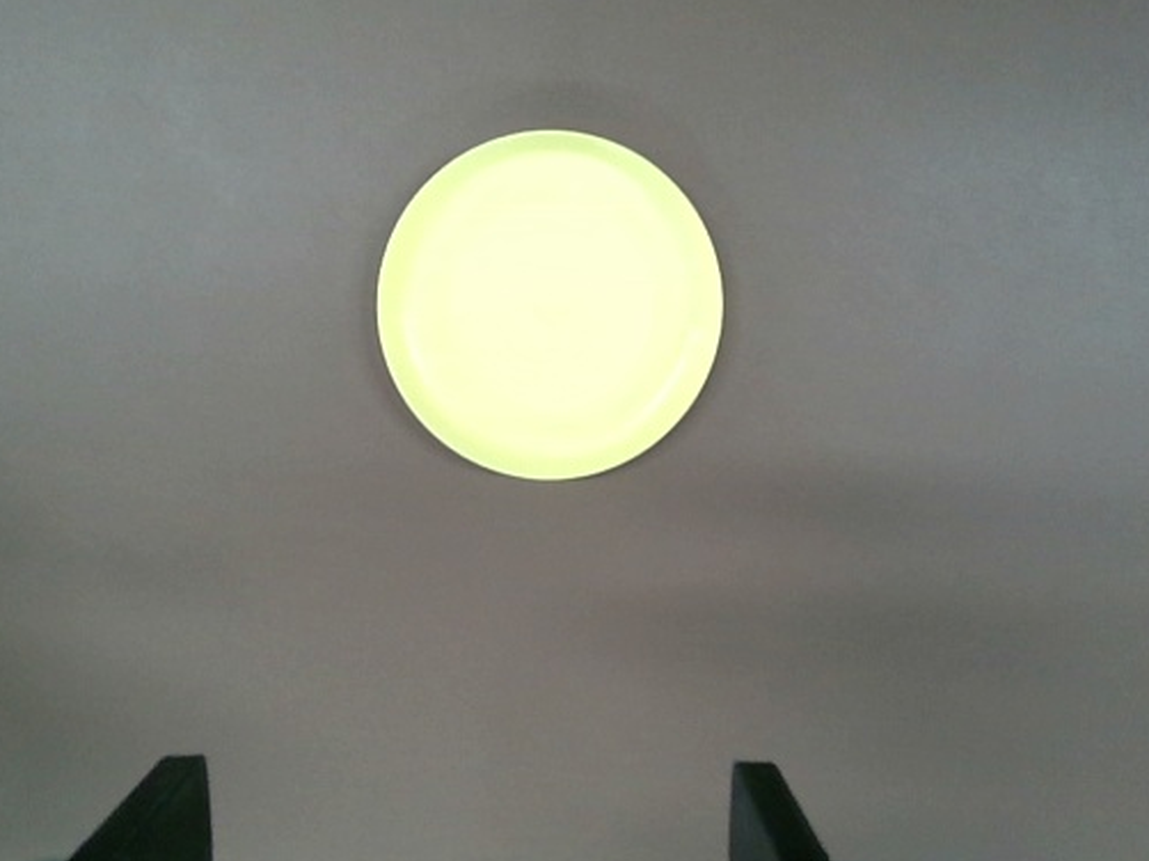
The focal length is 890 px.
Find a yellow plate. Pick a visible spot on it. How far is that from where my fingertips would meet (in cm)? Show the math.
Where the fingertips would meet: at (480, 784), depth ≈ 16.4 cm
Yellow plate: at (550, 275), depth ≈ 48.6 cm
Forward = object depth − fingertip depth = 48.6 − 16.4 = 32.2 cm
Right of the fingertips ≈ 1.7 cm
Down from the fingertips ≈ -16.1 cm
Distance = √(forward² + right² + down²) = √(32.2² + 1.7² + (-16.1)²) = 36.0 cm
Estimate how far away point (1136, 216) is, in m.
0.48
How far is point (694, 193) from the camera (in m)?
0.48
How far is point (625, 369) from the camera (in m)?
0.49
